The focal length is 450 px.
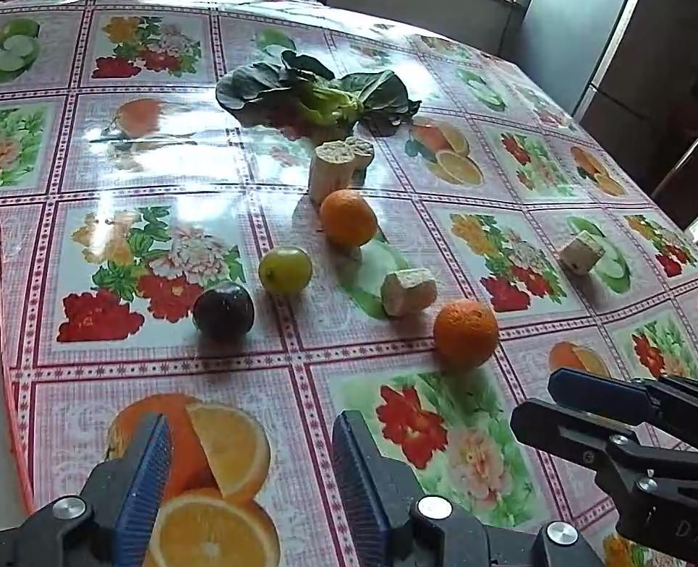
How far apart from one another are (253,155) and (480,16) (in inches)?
67.05

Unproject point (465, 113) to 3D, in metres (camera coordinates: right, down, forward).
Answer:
(0.130, -0.178, 0.438)

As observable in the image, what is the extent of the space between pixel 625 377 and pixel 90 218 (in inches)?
14.74

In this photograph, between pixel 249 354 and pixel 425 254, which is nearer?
pixel 249 354

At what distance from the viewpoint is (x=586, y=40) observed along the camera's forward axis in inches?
49.28

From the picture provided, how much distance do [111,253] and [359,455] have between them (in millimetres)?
176

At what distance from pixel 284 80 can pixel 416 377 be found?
25.5 cm

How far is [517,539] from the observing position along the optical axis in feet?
0.243

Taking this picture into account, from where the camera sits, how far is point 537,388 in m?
0.245

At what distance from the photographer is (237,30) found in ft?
1.236

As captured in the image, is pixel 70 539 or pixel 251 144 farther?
pixel 251 144

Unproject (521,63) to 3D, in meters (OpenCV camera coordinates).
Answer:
(0.747, -0.881, 1.567)

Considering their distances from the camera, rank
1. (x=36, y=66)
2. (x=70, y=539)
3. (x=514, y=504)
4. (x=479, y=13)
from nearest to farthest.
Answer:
(x=70, y=539)
(x=514, y=504)
(x=36, y=66)
(x=479, y=13)

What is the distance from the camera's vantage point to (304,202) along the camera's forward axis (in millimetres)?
280

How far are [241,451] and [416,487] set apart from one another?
0.331ft

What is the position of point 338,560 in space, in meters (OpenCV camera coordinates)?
(0.001, 0.106, 0.149)

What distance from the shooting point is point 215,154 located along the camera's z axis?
28.5 centimetres

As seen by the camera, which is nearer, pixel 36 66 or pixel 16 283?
pixel 16 283

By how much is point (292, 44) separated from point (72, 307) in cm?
34.4

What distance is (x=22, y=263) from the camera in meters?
0.184

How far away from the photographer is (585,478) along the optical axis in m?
0.214

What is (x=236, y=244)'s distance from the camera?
0.239 m

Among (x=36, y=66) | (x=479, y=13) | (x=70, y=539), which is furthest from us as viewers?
(x=479, y=13)
